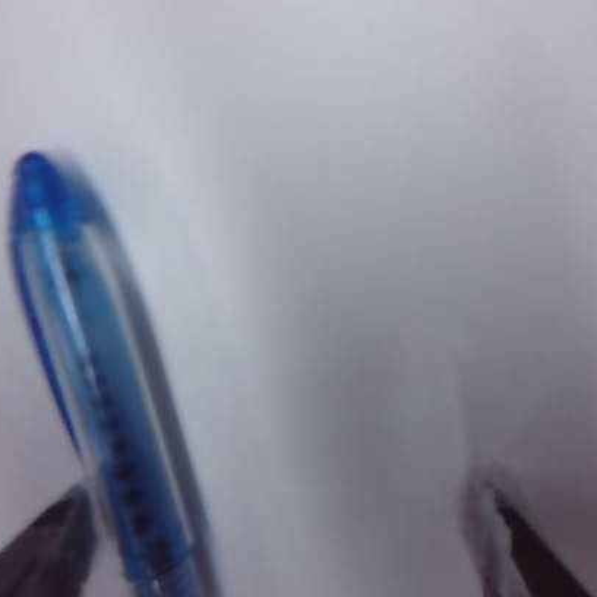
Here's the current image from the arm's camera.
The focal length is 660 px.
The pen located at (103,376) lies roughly 3.0 cm from the fingertips.
